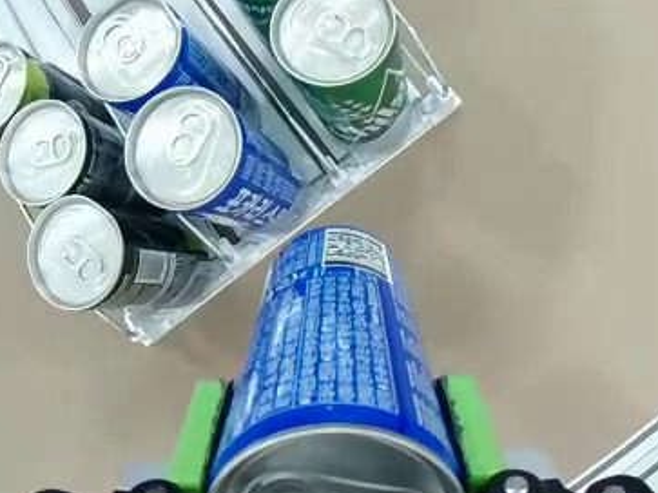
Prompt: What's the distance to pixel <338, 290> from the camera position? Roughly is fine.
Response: 174 mm

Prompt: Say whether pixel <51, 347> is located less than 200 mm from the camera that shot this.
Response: no

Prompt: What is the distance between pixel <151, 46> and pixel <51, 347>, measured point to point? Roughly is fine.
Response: 246 mm

